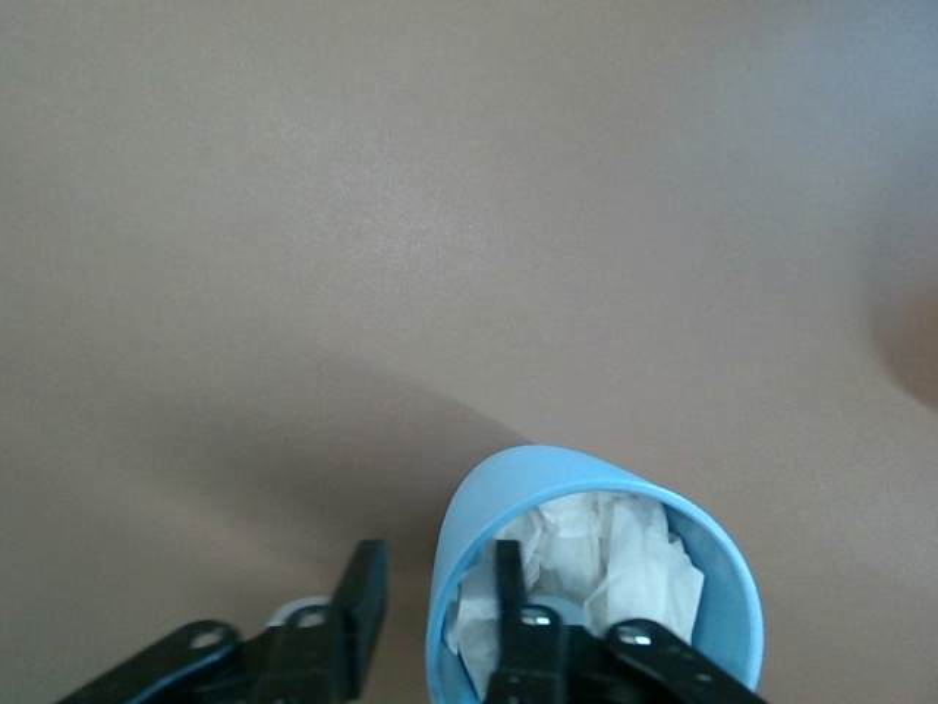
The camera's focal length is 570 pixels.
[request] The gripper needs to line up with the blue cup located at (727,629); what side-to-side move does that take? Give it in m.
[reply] Right by 0.077 m
